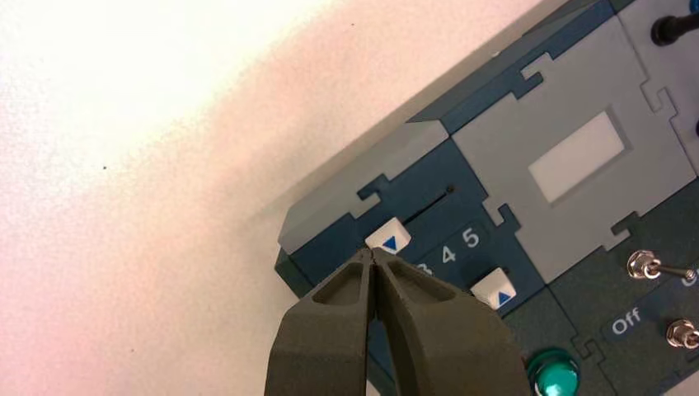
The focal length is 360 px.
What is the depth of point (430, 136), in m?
0.173
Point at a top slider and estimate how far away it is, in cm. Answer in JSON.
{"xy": [393, 241], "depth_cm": 17.1}
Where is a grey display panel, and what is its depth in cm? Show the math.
Location: (578, 156)
Endpoints: (488, 210), (666, 93)
Span in the image = √((666 − 488)² + (210 − 93)²) = 213 px
Actual span ≈ 10.8 cm
Distance from the camera = focal length × actual span / span in the image = 360 × 10.8 / 213 = 18.3 cm
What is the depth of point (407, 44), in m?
0.247
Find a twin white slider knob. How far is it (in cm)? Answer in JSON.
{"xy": [494, 293], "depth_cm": 17.5}
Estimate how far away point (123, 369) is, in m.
0.272
